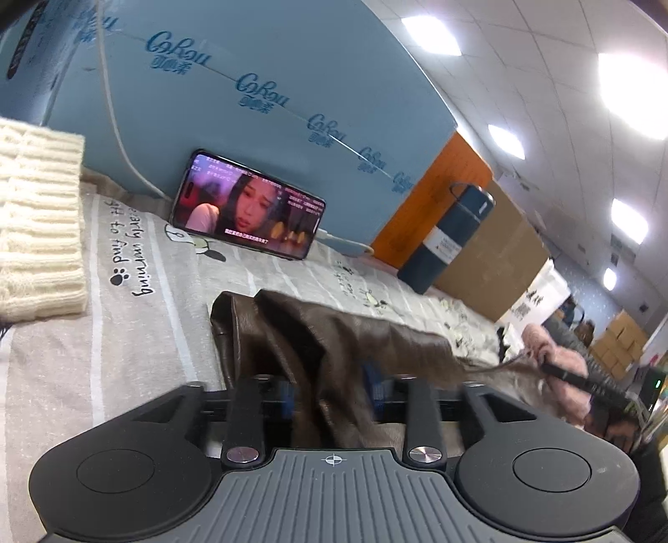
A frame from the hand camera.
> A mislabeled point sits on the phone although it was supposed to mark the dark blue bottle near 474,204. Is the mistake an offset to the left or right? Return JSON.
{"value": "left"}
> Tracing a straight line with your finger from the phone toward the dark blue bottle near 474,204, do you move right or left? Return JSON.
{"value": "right"}
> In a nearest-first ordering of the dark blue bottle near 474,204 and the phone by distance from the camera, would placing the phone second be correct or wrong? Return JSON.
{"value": "wrong"}
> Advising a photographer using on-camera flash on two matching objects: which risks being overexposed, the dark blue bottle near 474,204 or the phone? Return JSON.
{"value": "the phone"}
